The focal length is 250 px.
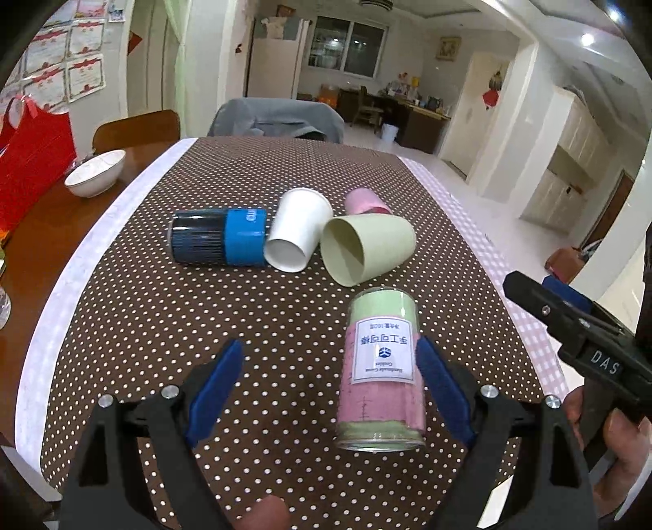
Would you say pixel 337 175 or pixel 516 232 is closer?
pixel 337 175

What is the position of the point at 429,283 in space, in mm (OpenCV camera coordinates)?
(140, 13, 326)

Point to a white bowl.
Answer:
(96, 173)

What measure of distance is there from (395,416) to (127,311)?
0.911 ft

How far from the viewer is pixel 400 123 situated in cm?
344.7

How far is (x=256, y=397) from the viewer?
0.617 ft

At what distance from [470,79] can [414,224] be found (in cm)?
403.6

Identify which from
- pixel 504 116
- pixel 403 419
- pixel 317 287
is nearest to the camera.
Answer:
pixel 403 419

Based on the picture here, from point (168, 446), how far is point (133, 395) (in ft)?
0.60

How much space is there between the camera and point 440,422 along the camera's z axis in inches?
7.62

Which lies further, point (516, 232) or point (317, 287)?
point (516, 232)

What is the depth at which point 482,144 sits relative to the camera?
9.271 feet

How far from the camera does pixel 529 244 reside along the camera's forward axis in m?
2.22

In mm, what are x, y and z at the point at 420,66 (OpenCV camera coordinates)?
(1863, -4154, 3486)

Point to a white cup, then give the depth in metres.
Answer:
(298,228), 0.266 metres

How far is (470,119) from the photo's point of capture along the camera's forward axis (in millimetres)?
2914

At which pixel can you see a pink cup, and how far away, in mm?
(365, 202), 339 mm

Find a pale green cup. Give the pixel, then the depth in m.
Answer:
(367, 247), 0.246 m

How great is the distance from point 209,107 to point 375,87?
369.5 centimetres

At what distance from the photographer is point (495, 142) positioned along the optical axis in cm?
232.3

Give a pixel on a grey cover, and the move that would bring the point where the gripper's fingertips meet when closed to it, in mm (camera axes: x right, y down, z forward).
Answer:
[277,118], offset (-186, -611, 662)

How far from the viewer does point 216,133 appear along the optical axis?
2.515 ft
